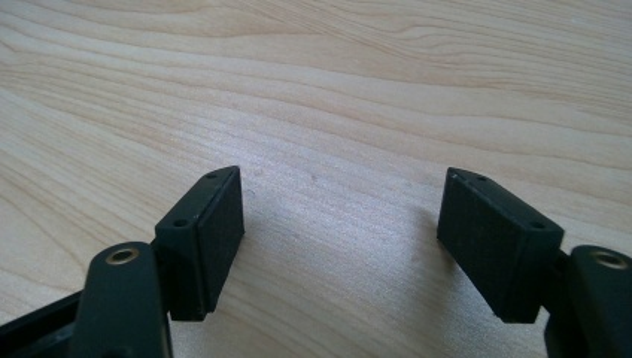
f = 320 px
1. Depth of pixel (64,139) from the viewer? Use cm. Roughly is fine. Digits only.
18
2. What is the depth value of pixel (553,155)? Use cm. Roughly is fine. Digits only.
16
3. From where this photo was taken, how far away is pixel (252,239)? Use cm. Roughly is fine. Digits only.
15
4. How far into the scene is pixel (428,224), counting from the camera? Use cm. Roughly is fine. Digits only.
15
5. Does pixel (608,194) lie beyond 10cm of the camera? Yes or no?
Yes.
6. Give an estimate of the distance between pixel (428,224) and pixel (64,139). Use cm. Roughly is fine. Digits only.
20
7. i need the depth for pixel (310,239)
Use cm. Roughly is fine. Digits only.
15
